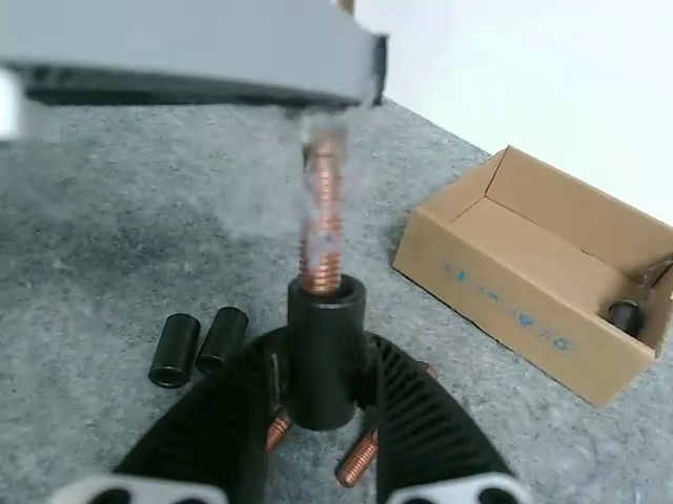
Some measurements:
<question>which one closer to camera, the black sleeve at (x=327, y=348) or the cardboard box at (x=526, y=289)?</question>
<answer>The black sleeve.</answer>
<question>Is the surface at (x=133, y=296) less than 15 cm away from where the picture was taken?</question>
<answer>No.</answer>
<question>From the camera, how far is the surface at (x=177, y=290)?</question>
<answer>27.6 cm.</answer>
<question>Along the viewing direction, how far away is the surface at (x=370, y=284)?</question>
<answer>31.3 cm.</answer>
